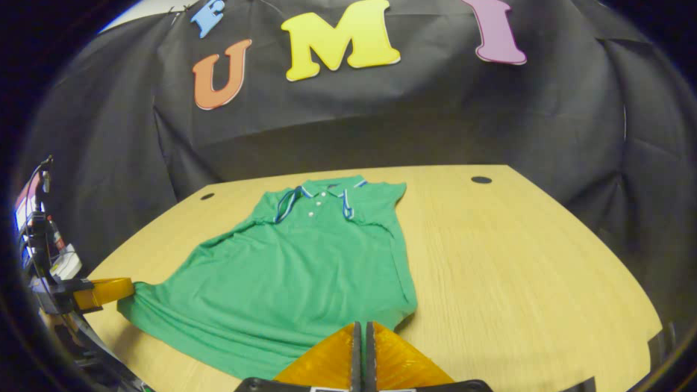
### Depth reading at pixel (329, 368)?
80 mm.

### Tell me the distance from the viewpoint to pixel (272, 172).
797 mm.

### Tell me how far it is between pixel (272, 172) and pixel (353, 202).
436 mm.

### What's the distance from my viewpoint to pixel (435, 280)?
261 mm.

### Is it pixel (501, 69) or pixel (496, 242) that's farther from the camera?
Pixel (501, 69).

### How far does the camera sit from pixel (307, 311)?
240 mm.

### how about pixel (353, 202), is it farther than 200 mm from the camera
Yes.

